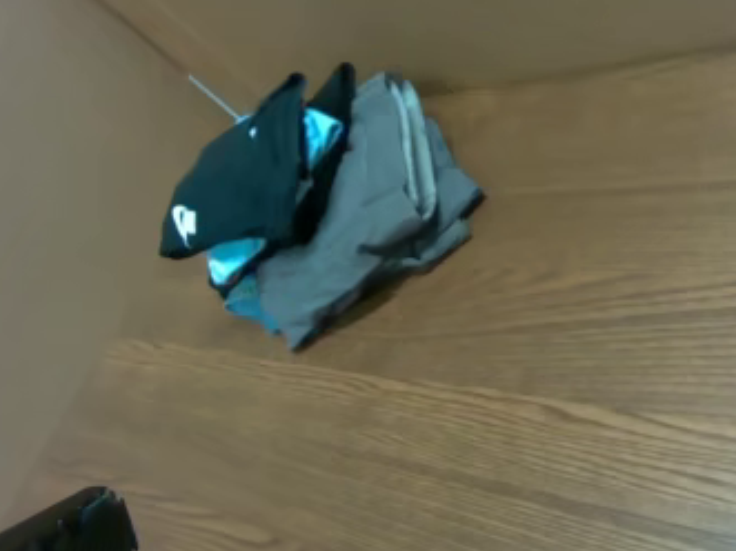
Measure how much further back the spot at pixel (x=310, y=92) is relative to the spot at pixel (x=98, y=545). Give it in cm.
91.2 cm
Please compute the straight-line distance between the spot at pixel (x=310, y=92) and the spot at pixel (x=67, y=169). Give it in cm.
33.0 cm
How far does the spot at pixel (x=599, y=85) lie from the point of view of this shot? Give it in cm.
72.9 cm
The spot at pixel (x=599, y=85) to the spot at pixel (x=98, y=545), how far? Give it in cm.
73.1 cm
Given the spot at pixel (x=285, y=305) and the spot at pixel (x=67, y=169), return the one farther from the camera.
the spot at pixel (x=67, y=169)
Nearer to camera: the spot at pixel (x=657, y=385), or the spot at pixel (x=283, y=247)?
the spot at pixel (x=657, y=385)
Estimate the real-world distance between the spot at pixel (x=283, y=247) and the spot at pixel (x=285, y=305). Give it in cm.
6.0 cm
